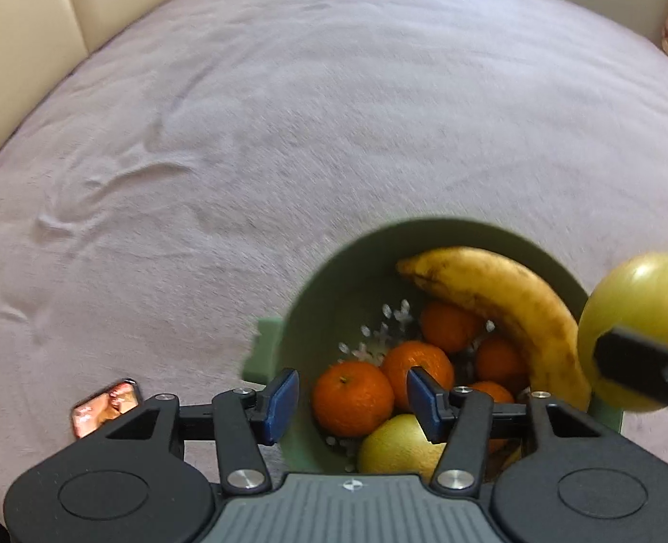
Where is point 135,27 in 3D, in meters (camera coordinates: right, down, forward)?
(-0.583, -0.712, 0.732)

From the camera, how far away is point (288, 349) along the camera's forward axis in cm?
16.9

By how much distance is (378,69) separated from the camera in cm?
44.8

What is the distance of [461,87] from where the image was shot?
42.1 cm

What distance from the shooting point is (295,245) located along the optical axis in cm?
28.8

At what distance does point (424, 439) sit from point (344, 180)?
0.238 metres

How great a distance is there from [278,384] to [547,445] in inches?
3.55

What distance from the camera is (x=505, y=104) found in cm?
40.3

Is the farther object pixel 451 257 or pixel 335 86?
pixel 335 86

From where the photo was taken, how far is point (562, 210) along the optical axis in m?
0.302

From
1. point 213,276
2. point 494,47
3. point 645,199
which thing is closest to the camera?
point 213,276

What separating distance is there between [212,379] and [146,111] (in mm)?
412

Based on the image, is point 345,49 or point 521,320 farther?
point 345,49

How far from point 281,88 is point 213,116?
0.315 ft

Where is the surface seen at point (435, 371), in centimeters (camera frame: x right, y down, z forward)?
(5.9, 5.8, 19.7)

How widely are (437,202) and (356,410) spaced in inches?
7.99

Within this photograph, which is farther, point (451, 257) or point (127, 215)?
point (127, 215)

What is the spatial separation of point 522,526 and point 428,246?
0.185 meters

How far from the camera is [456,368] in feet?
0.731

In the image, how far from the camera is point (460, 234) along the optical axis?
209mm

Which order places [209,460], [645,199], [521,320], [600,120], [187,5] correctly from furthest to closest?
[187,5] → [600,120] → [645,199] → [209,460] → [521,320]

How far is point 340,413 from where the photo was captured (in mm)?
183

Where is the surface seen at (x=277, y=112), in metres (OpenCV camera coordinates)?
(-0.068, -0.189, 0.392)
